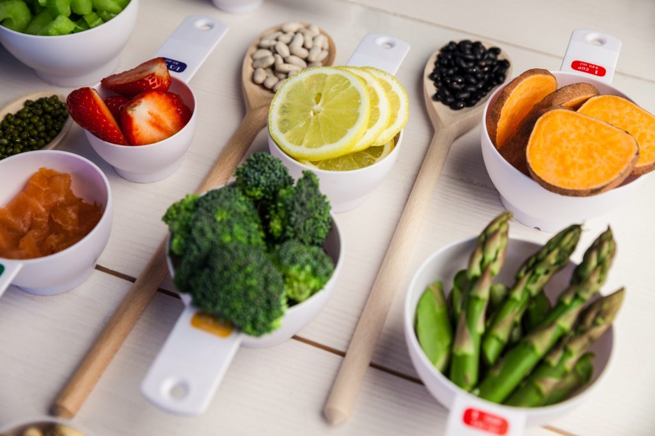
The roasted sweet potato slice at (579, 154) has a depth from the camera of 49.5 cm.
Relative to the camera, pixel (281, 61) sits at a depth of 61.5 cm.
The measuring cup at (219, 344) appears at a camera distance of 42.5 cm.
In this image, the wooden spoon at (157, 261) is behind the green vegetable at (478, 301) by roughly 7.3 cm.
